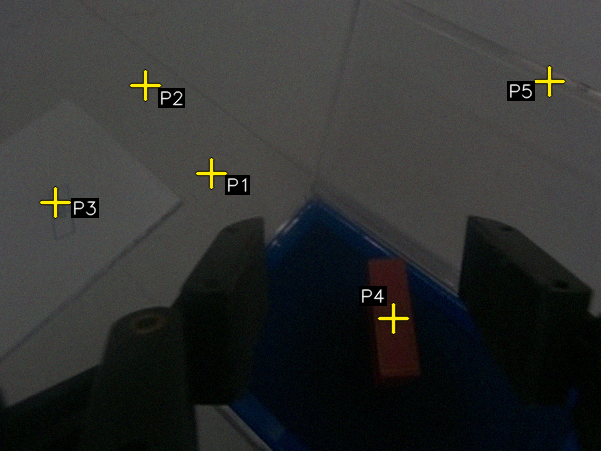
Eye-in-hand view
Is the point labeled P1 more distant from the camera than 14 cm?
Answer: yes
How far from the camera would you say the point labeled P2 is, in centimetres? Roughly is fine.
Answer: 24 cm
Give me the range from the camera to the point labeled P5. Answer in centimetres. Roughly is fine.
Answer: 21 cm
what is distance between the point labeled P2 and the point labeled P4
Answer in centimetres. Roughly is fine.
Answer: 20 cm
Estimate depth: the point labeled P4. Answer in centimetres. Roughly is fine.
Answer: 13 cm
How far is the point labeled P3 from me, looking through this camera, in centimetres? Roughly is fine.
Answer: 21 cm
